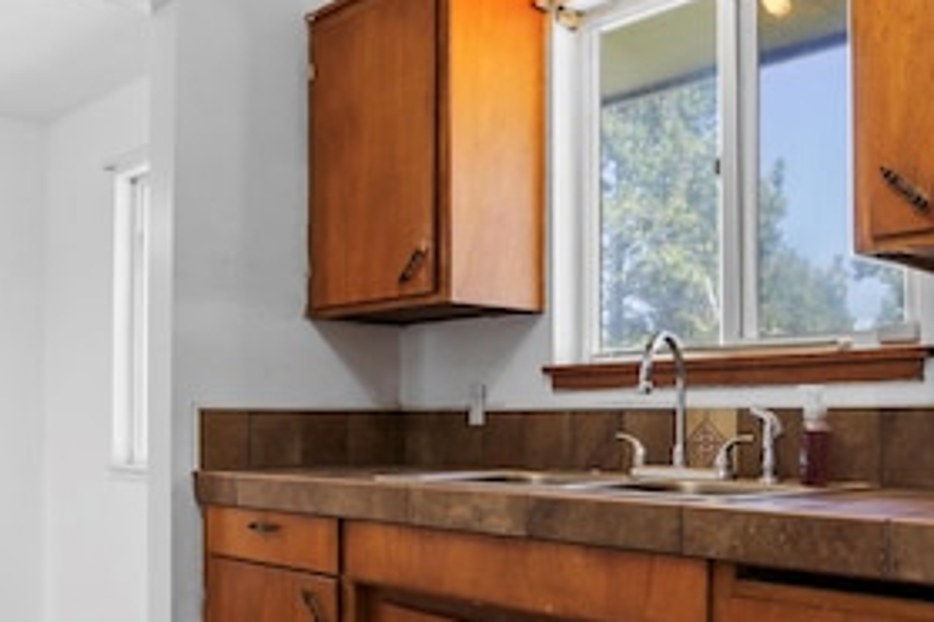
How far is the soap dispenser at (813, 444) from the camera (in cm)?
199.2
